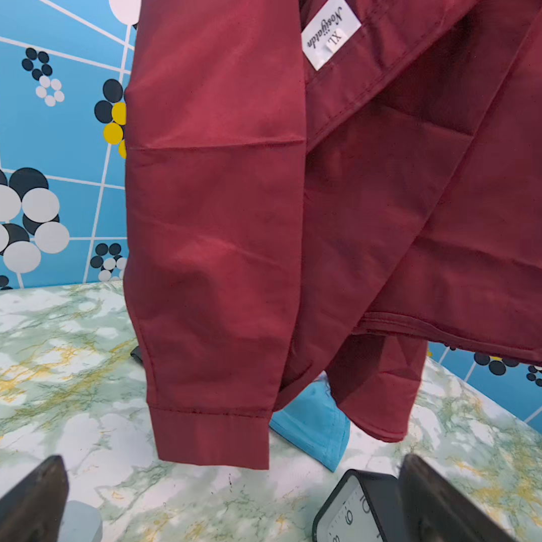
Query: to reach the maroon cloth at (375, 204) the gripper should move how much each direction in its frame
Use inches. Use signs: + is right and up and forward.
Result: 3.7, 1.3, 5.8
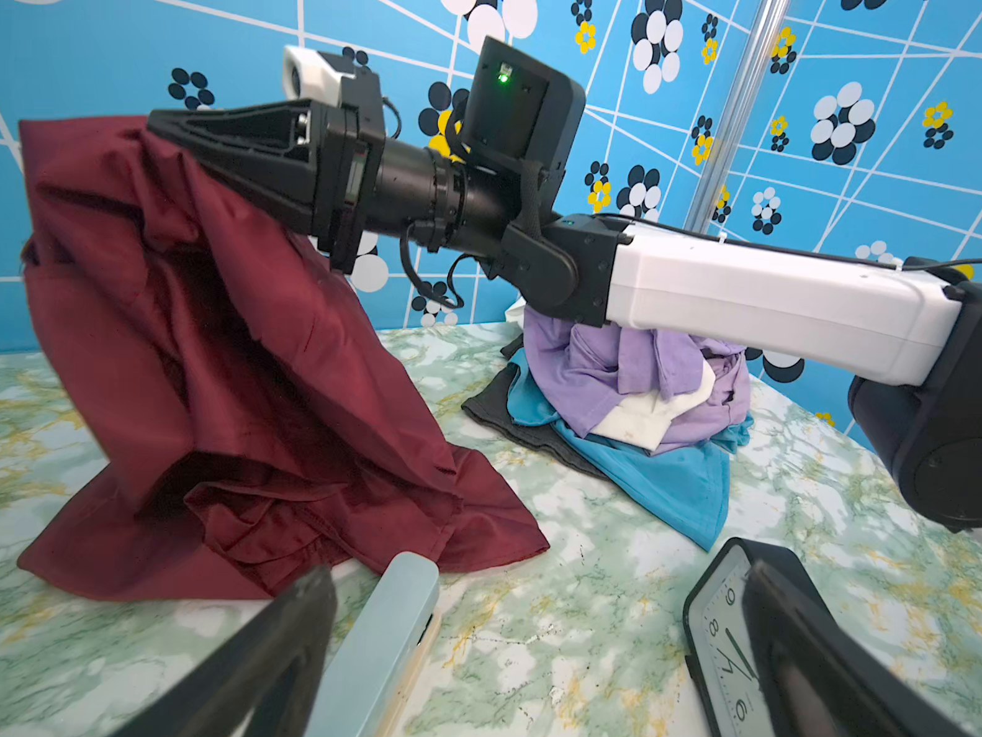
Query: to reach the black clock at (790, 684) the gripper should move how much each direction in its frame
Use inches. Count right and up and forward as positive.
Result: 1.9, 0.0, -0.7
